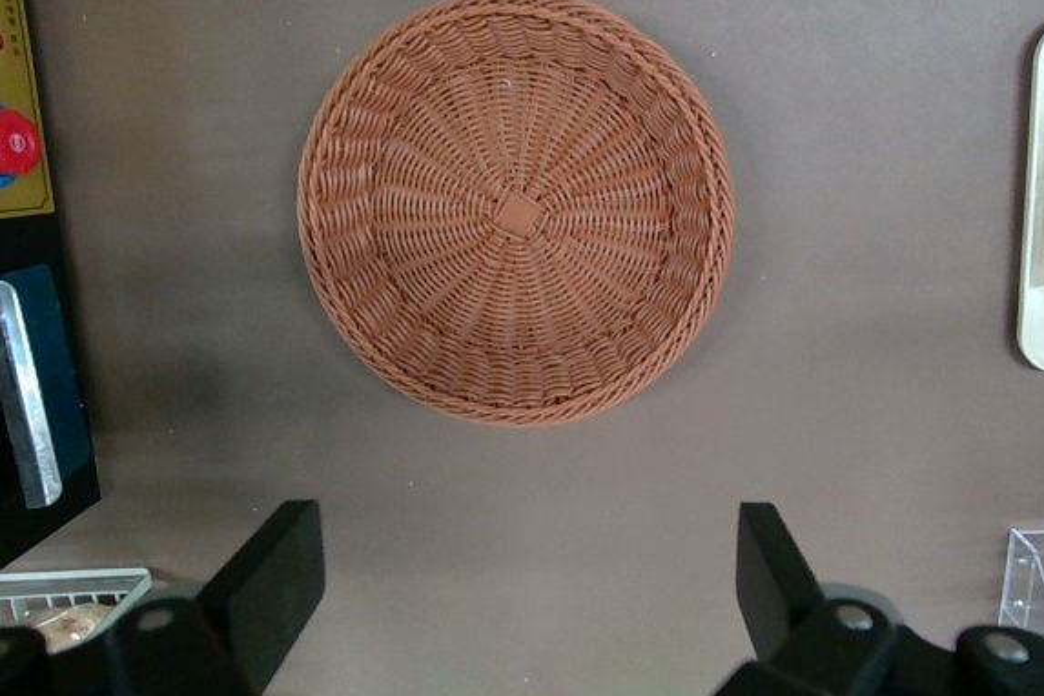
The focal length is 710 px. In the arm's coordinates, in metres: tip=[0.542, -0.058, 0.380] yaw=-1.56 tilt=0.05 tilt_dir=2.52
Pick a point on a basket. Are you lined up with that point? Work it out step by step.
Basket: pixel (516, 190)
Going straight down, the gripper lands at: (582, 257)
Error right in the image ≈ -0.047 m
Error up in the image ≈ 0.050 m
Image right, in the arm's axes = (cos(yaw), sin(yaw)) = (cos(-1.56), sin(-1.56)) = (0.011, -1.000)
Image up, in the arm's axes = (-sin(yaw), cos(yaw)) = (1.000, 0.011)
Move = error right × image right + error up × image up = -0.047 × (0.011, -1.000) + 0.050 × (1.000, 0.011) = (0.049, 0.048) m
New position = tip + move = (0.542, -0.058) + (0.049, 0.048) = (0.591, -0.010) m
Length of the move = √(0.049² + 0.048²) = 0.069 m
Lined up (within 0.02 m)? 0.069 ≥ 0.02, so no
